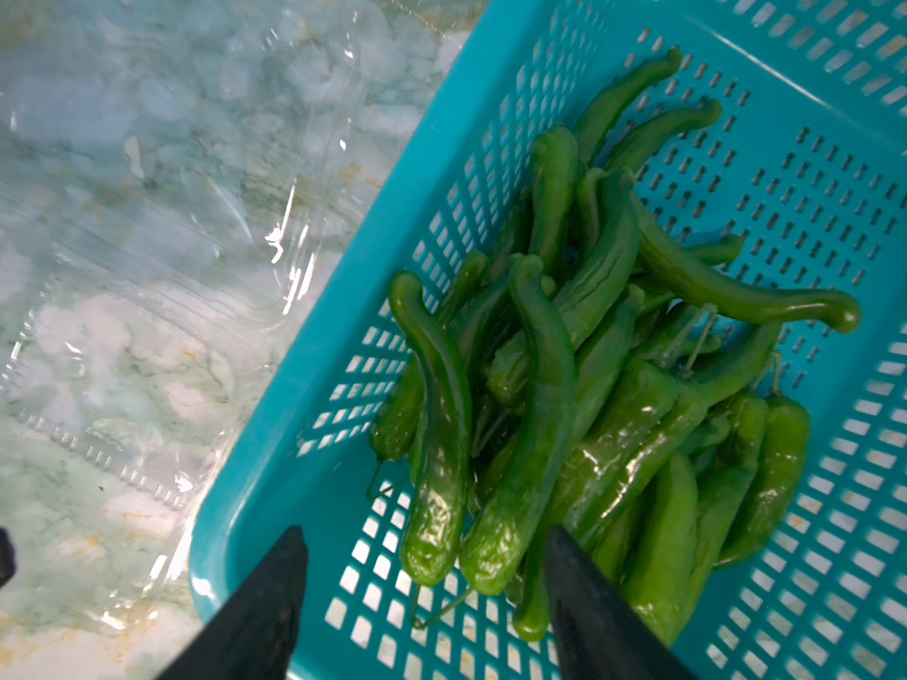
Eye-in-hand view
The left/right displacement of the teal basket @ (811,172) relative to the tool tip is 21.9 centimeters right.
The lateral move that lines the hand up with the green pepper @ (394,425) is 0.8 centimeters left.
The green pepper @ (394,425) sits 17.7 centimeters from the camera.
The estimated depth of the teal basket from the camera is 21.1 centimeters.
